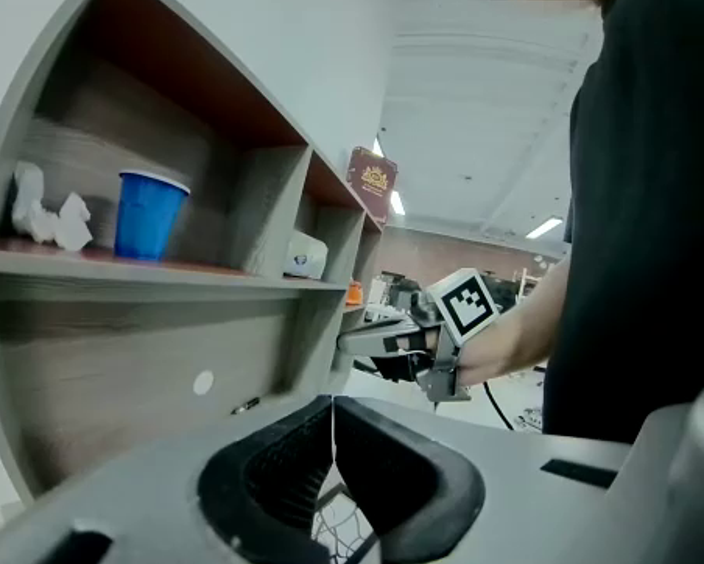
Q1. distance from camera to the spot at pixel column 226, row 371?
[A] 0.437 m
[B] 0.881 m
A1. [A] 0.437 m

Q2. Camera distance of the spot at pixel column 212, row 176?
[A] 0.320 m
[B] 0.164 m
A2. [A] 0.320 m

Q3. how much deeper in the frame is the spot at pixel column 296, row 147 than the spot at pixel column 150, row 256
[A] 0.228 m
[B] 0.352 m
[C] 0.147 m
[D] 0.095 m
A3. [C] 0.147 m

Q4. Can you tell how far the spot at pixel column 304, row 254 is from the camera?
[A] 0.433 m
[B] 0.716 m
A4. [A] 0.433 m

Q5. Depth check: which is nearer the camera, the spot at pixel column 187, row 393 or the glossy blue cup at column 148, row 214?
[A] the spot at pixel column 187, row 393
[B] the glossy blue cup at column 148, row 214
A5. [B] the glossy blue cup at column 148, row 214

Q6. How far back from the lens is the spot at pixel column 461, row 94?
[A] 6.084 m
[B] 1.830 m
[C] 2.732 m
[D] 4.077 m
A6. [B] 1.830 m

